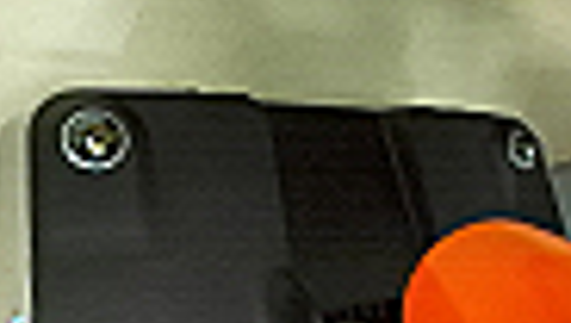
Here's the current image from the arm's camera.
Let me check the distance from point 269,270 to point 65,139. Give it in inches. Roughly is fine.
8 inches
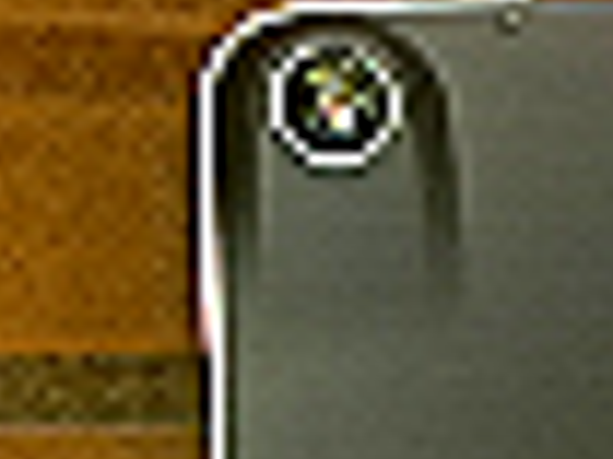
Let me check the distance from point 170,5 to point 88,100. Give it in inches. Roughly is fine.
3 inches
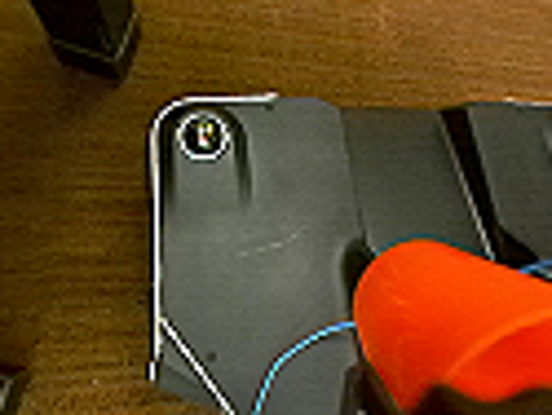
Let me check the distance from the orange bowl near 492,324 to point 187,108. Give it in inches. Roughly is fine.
17 inches
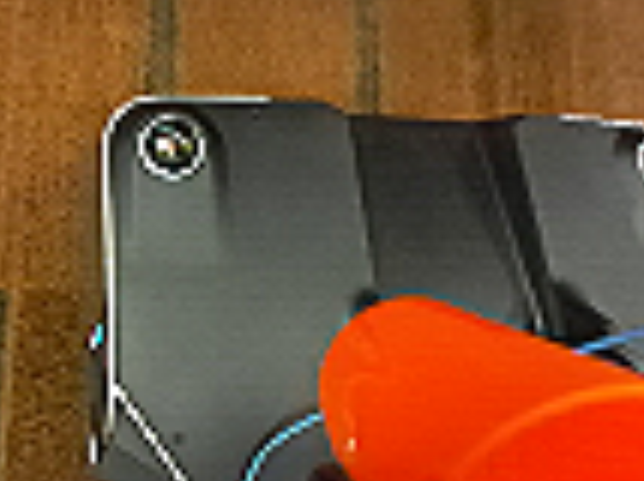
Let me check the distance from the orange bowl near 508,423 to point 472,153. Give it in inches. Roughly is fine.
20 inches
